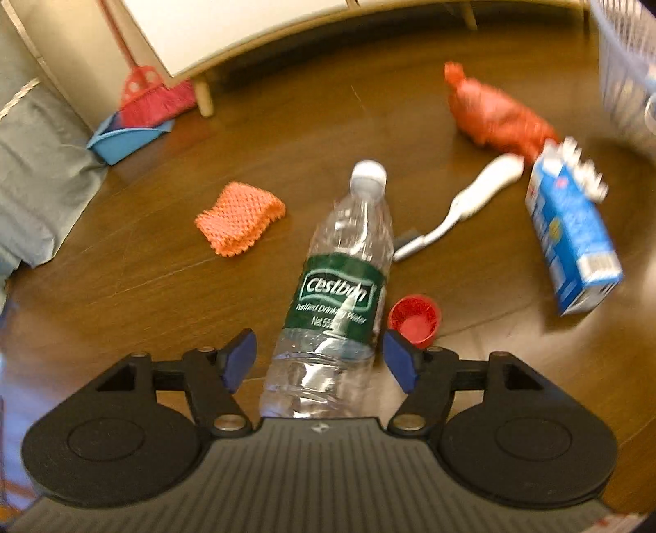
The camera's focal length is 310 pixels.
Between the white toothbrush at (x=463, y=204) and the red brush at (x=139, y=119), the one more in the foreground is the white toothbrush.
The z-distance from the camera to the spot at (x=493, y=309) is 8.2 inches.
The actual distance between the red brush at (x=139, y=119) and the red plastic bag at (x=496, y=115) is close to 32.0 inches.
